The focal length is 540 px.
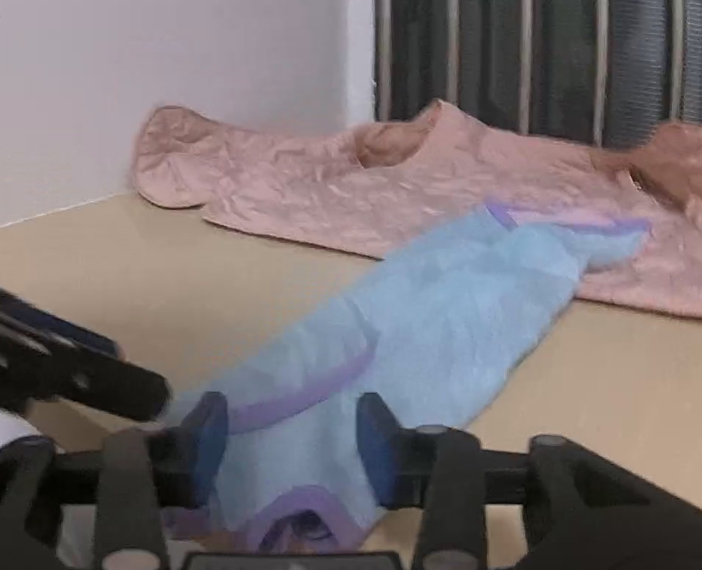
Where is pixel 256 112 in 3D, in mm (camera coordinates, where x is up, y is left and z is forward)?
(294, 159, 888)

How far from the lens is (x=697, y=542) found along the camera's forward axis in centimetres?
5.4

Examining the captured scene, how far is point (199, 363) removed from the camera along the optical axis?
28.3 cm

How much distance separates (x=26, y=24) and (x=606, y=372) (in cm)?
65.4

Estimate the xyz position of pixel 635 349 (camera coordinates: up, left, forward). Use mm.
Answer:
(-40, -178, 305)

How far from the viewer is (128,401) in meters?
0.172

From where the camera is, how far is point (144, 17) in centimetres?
63.5

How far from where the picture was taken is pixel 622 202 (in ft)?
2.054

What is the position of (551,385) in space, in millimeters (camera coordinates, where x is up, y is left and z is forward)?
(-53, -106, 271)

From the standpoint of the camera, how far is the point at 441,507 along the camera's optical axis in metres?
0.073

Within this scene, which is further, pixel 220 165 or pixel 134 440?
pixel 220 165

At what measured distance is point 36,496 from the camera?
6.6cm

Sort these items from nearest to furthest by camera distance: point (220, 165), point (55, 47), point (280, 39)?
point (55, 47)
point (220, 165)
point (280, 39)

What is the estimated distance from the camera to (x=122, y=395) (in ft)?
0.553

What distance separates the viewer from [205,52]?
0.753 metres

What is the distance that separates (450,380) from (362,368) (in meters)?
0.043

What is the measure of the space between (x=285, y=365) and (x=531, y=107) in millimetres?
796

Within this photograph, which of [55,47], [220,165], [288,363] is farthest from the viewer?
[220,165]

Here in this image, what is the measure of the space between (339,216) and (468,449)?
44.2 centimetres

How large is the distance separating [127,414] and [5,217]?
19.76 inches

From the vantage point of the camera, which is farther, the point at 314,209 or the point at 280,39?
the point at 280,39

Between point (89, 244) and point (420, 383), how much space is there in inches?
14.51

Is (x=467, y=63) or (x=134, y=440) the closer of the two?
(x=134, y=440)
